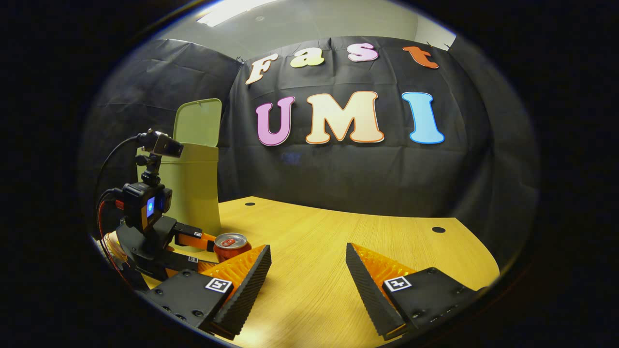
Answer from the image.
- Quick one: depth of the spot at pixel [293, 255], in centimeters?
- 32.3 centimeters
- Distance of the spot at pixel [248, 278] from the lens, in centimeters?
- 7.8 centimeters
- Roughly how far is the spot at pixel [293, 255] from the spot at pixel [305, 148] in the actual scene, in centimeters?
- 56.4 centimeters
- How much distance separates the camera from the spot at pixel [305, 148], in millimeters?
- 743 millimeters
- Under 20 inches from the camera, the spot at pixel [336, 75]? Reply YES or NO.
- NO
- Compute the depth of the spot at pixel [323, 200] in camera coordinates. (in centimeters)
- 73.4 centimeters
